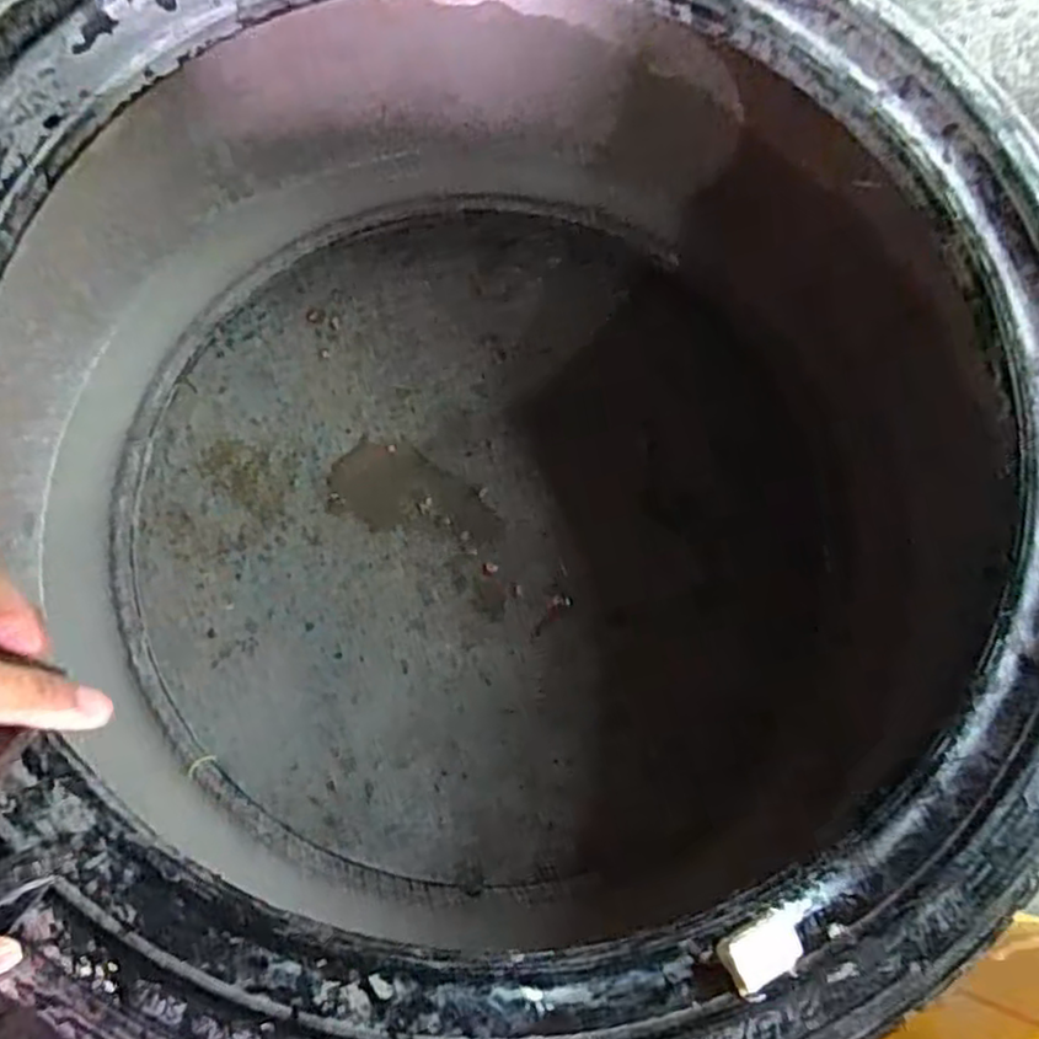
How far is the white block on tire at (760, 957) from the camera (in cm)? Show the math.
Edge pixels: (719, 961), (802, 913)
Real size ≈ 3.5 cm
Apparent size = √((802 − 719)² + (961 − 913)²) = 96 px
Focal length ≈ 840 px
Distance from the camera = focal length × real size ÷ apparent size = 840 × 3.5 ÷ 96 = 30.6 cm
